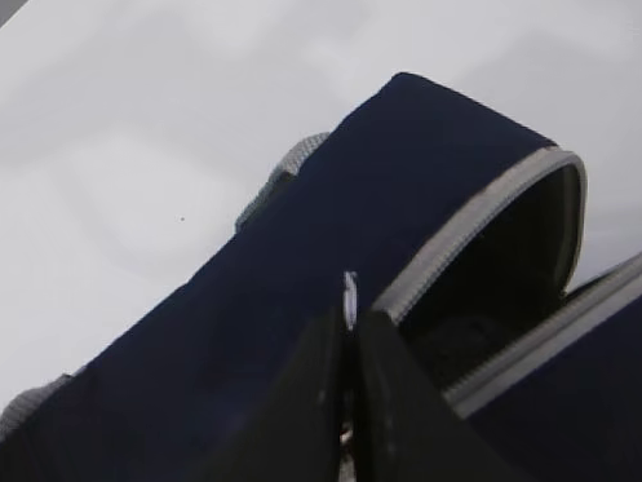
Is the surface at (9,151) out past 100 centimeters from the camera? Write 1 for yes and 0 for no.
0
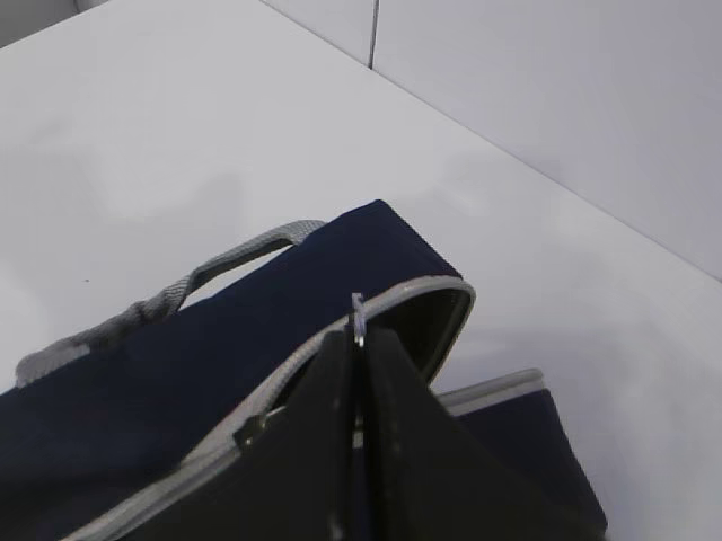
Is the surface at (465,507) out past 2.5 centimeters from the camera? Write 1 for yes and 0 for no.
1
